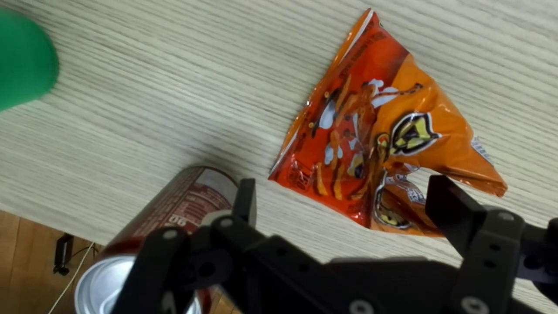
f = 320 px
- the orange bag at (348, 139) depth value: 17.1cm.
- farther target (point (70, 61), point (372, 181)): Point (70, 61).
- point (313, 300) distance to camera: 7.2cm.
- camera range to point (277, 208): 23.3cm.
